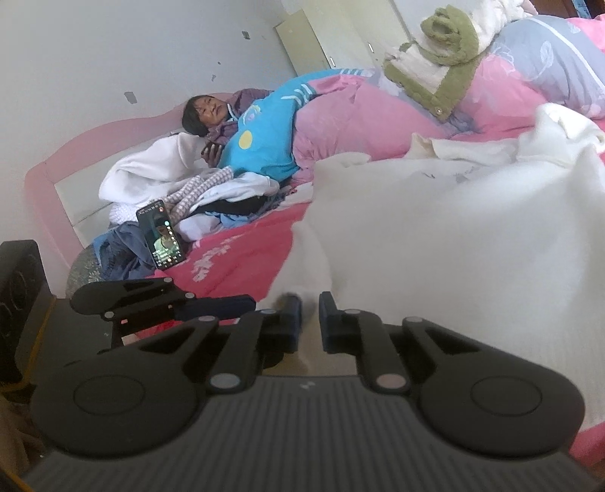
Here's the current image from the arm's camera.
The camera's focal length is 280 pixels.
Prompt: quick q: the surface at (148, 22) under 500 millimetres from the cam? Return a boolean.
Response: false

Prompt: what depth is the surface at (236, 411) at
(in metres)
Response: 0.047

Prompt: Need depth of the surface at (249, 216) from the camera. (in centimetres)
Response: 67.2

